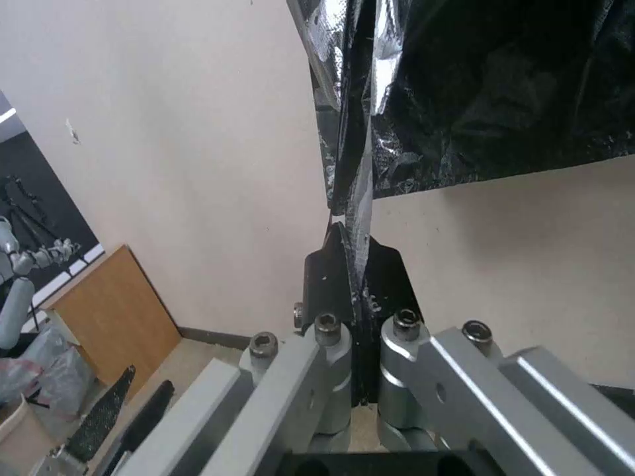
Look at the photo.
Operator: At what distance from the camera does point 432,309 appear in cm? Roughly is fine. Reply in plain English.
Robot: The camera is 57 cm from point 432,309.
Operator: From this vantage point, how far off is point 603,385 in cm? Roughly is fine. Reply in plain English.
Robot: 45 cm.
Operator: Has point 617,385 got more than 30 cm of space between it and the camera? Reply YES or NO.
Robot: YES
Operator: Kindly provide the distance between point 432,309 and point 603,385. Report lengths in cm. Roughly is fine. Reply in plain English.
Robot: Straight line: 24 cm.
